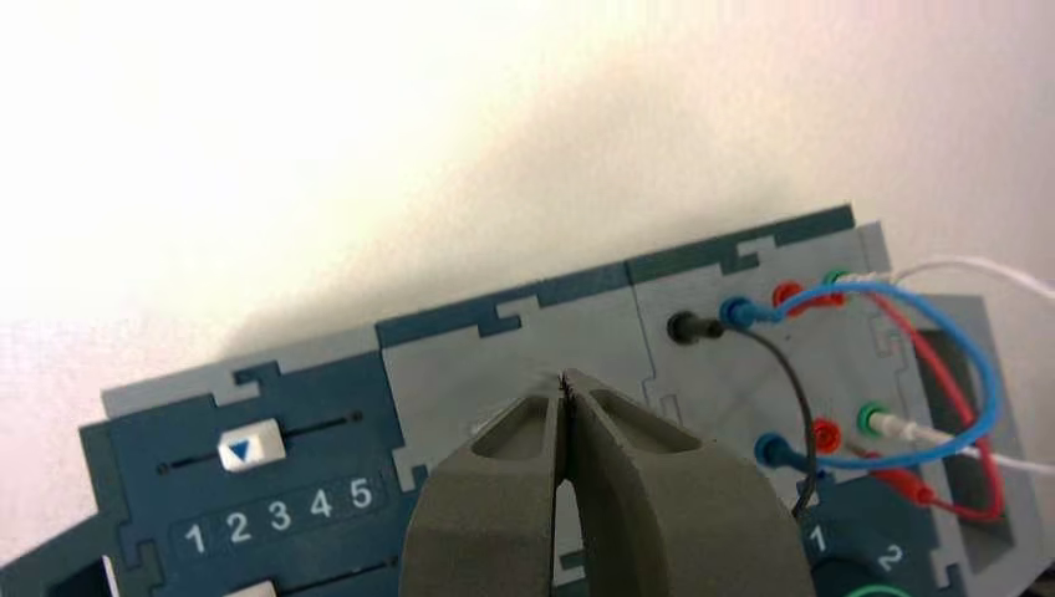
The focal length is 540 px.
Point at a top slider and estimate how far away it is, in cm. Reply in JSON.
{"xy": [249, 449], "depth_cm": 19.0}
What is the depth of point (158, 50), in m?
0.277
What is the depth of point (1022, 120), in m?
0.327
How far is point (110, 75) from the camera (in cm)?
27.4
